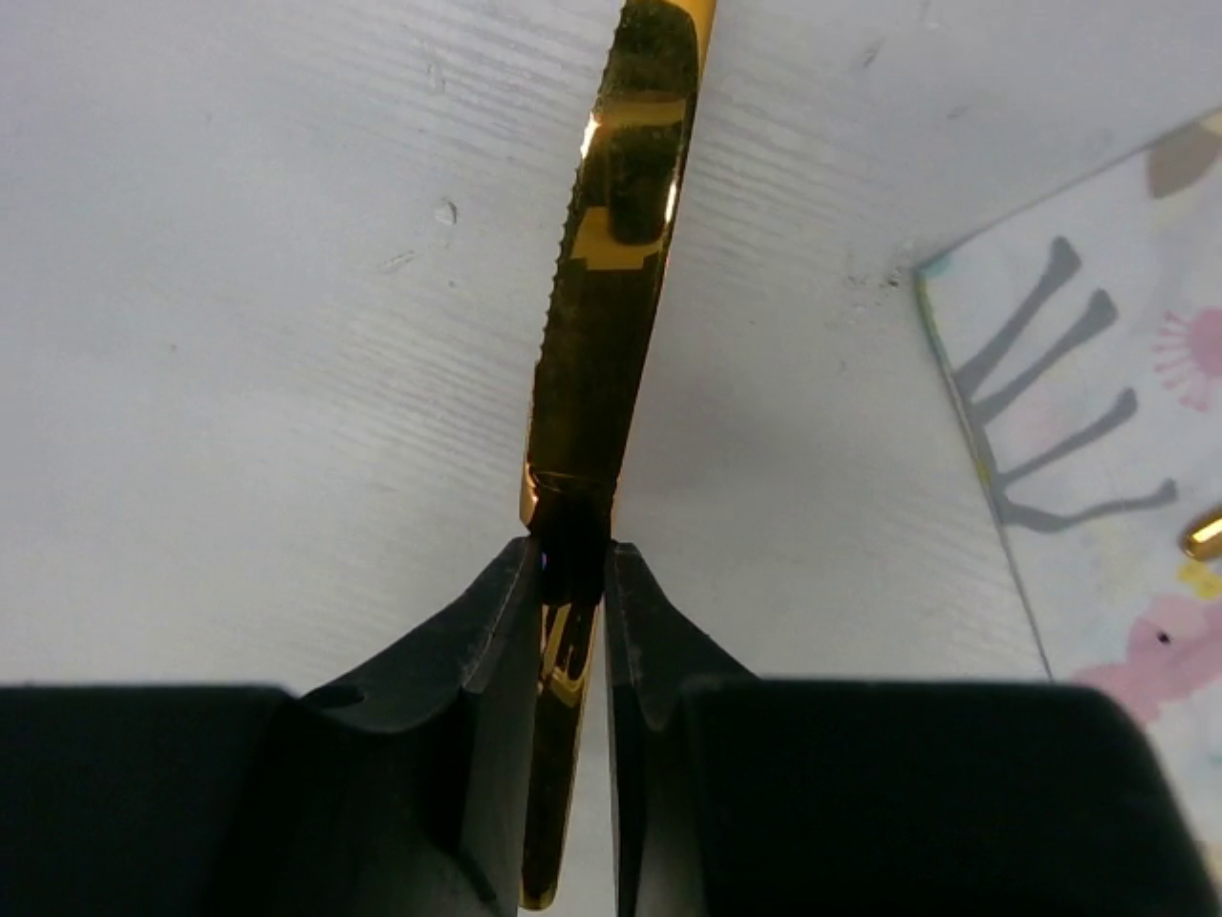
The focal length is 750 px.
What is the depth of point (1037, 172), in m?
0.149
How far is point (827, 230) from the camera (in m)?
0.155
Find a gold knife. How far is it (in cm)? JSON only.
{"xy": [638, 132], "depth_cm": 12.1}
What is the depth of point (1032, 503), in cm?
17.6
